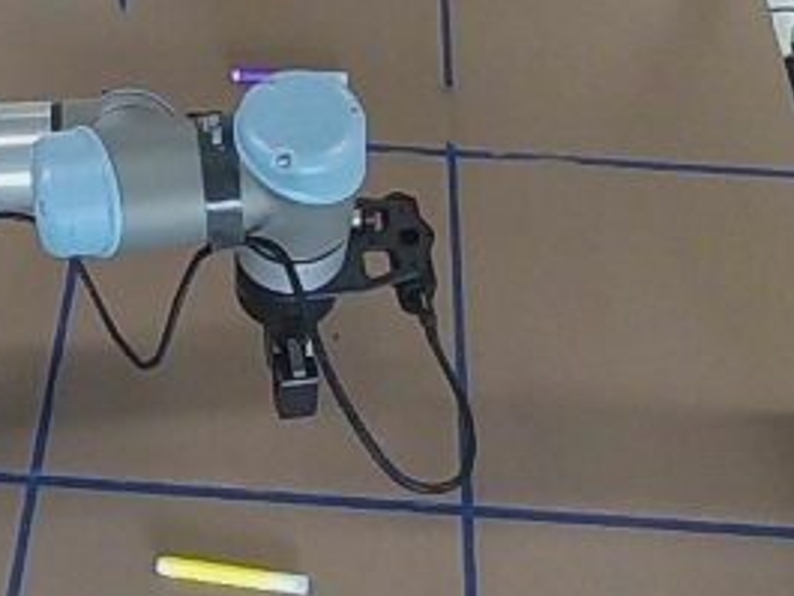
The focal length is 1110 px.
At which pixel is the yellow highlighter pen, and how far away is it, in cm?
(187, 570), 97.1 cm
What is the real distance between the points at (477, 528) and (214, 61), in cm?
60.7
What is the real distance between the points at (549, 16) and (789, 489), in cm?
60.5
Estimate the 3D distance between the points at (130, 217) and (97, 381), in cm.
49.6
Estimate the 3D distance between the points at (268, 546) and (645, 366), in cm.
41.3
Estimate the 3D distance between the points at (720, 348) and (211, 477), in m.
0.52
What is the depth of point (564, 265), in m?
1.16
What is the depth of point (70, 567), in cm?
98.0
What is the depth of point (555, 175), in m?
1.23
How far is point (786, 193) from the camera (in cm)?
121.0
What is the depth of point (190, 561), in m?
0.97
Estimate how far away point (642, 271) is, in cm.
115.5
